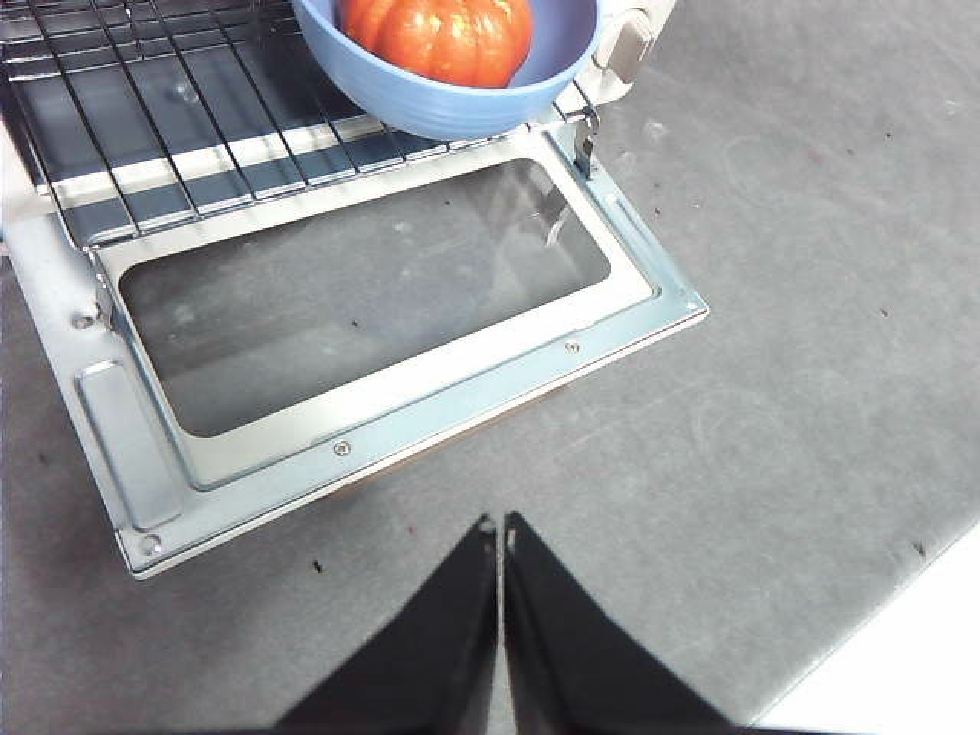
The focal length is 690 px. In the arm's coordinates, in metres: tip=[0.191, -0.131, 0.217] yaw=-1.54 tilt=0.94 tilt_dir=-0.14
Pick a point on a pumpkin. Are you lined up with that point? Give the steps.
Pumpkin: pixel (438, 32)
Spot straight below the gripper: (401, 691)
Gap right in the image ≈ -0.014 m (as if seen from straight overhead; perspective puts the point's pixel right of the landing spot)
Gap up in the image ≈ 0.233 m
Image right, in the arm's axes = (cos(yaw), sin(yaw)) = (cos(-1.54), sin(-1.54)) = (0.031, -1.000)
Image up, in the arm's axes = (-sin(yaw), cos(yaw)) = (1.000, 0.031)
Move = gap right · image right + gap up · image up = -0.014 · (0.031, -1.000) + 0.233 · (1.000, 0.031) = (0.233, 0.021) m
Goal = tip + move = (0.191, -0.131) + (0.233, 0.021) = (0.424, -0.110) m
Length of the move = √(0.233² + 0.021²) = 0.234 m
Lined up (within 0.02 m)? 0.234 ≥ 0.02, so no
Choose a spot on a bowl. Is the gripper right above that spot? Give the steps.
Bowl: pixel (460, 98)
Spot straight below the gripper: (401, 691)
Gap right in the image ≈ -0.004 m
Gap up in the image ≈ 0.195 m
Image right, in the arm's axes = (cos(yaw), sin(yaw)) = (cos(-1.54), sin(-1.54)) = (0.031, -1.000)
Image up, in the arm's axes = (-sin(yaw), cos(yaw)) = (1.000, 0.031)
Move = gap right · image right + gap up · image up = -0.004 · (0.031, -1.000) + 0.195 · (1.000, 0.031) = (0.195, 0.010) m
Goal = tip + move = (0.191, -0.131) + (0.195, 0.010) = (0.386, -0.121) m
Length of the move = √(0.195² + 0.010²) = 0.195 m
Lined up (within 0.02 m)? 0.195 ≥ 0.02, so no
